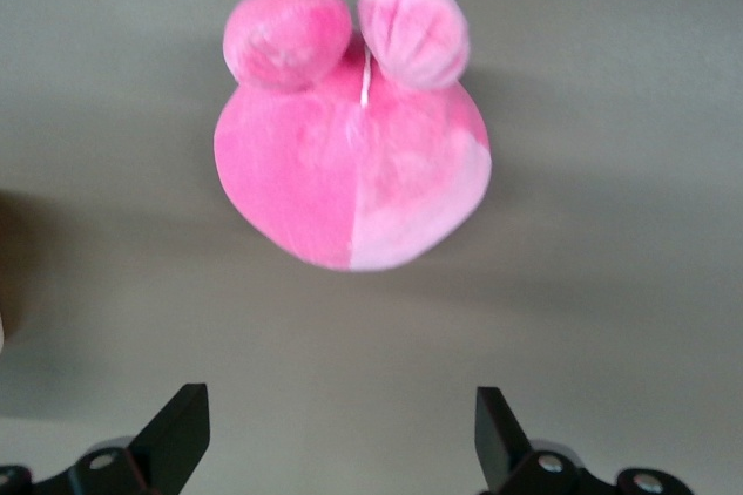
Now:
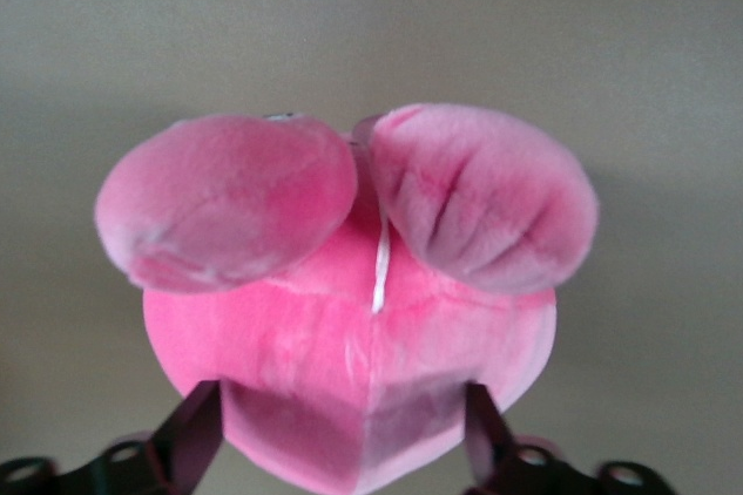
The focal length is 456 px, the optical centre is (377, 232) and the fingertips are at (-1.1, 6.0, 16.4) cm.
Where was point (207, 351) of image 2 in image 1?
[264, 153]
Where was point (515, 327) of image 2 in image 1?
[449, 137]
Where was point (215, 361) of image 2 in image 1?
[270, 161]
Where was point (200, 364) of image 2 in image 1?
[258, 166]
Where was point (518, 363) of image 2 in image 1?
[453, 164]
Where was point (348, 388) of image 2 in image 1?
[348, 152]
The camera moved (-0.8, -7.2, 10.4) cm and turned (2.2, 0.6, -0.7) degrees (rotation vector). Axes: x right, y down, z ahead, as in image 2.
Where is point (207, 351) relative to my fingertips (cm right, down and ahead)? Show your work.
Match in image 1: (264, 153)
Lens distortion: small
With the camera's turn undone = (264, 153) rotated by (-2.2, -0.6, 0.7) degrees = (260, 169)
Parallax in y = 169 - 351 = -182 px
Pixels from centre = 169 - 232 = -63 px
Depth = (focal length × move down - pixels from centre × move ahead) / parallax = (456 × (-7.2) - (-63) × 10.4) / (-182) = (-3283.2 - (-655.2)) / (-182) = -2628 / (-182) = 14.4 cm
Right of the camera = (x - centre x) × depth / focal length = (207 - 377) × 14.4 / 456 = -5.4 cm
Down from the camera = (y - centre y) × depth / focal length = (351 - 232) × 14.4 / 456 = 3.8 cm
Offset = (right, down, depth) - fingertips = (-5.4, 3.8, 14.4) - (-1.1, 6.0, 16.4) = (-4.3, -2.2, -2.0) cm
Between the fingers? no
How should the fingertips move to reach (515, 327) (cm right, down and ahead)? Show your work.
Match in image 1: (449, 137)
Lens distortion: small
With the camera's turn undone = (449, 137) rotated by (-2.2, -0.6, 0.7) degrees = (445, 156)
Parallax in y = 156 - 327 = -171 px
Pixels from centre = 156 - 232 = -76 px
Depth = (focal length × move down - pixels from centre × move ahead) / parallax = (456 × (-7.2) - (-76) × 10.4) / (-171) = (-3283.2 - (-790.4)) / (-171) = -2492.8 / (-171) = 14.6 cm
Right of the camera = (x - centre x) × depth / focal length = (515 - 377) × 14.6 / 456 = 4.4 cm
Down from the camera = (y - centre y) × depth / focal length = (327 - 232) × 14.6 / 456 = 3.0 cm
Offset = (right, down, depth) - fingertips = (4.4, 3.0, 14.6) - (-1.1, 6.0, 16.4) = (5.5, -3.0, -1.8) cm
Between the fingers? no
